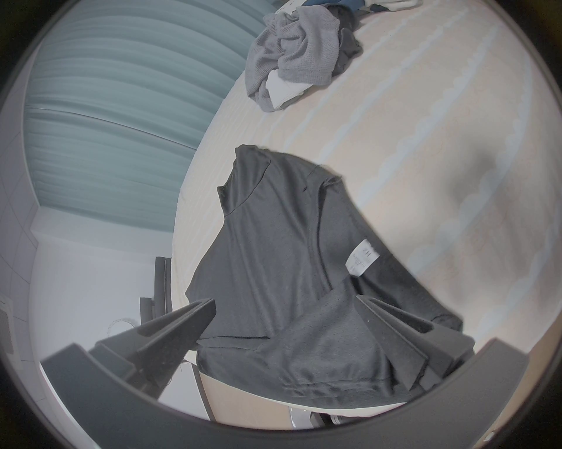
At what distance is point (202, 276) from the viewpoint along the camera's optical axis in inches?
15.74

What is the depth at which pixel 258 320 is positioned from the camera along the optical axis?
201 mm

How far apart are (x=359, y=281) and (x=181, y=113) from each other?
5.518 feet

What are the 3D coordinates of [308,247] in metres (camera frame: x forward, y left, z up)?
(0.165, -0.030, -0.025)

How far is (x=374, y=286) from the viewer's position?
10.8 cm

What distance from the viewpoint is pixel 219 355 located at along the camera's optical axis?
0.895 ft

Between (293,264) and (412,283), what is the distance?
122 millimetres

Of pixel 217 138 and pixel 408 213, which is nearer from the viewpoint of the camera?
pixel 408 213

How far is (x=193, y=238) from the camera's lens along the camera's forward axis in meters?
0.547

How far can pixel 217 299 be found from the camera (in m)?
0.308

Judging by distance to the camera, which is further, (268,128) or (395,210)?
(268,128)

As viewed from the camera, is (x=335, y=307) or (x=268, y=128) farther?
(x=268, y=128)

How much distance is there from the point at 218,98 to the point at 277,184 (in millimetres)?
1447

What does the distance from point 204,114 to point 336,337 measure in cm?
167.4

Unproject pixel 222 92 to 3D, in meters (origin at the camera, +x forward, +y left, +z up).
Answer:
(1.016, 0.502, 1.153)

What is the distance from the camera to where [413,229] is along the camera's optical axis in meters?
0.098

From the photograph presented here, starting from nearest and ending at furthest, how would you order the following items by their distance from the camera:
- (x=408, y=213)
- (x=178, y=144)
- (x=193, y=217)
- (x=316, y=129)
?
(x=408, y=213) < (x=316, y=129) < (x=193, y=217) < (x=178, y=144)

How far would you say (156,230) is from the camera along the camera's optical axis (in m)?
2.074

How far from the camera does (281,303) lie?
0.178m

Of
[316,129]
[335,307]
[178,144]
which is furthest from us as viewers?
[178,144]

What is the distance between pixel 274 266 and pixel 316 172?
130 mm

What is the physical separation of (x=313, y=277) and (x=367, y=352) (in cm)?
9.0

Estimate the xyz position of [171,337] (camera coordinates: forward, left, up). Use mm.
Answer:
(47, 47, -49)
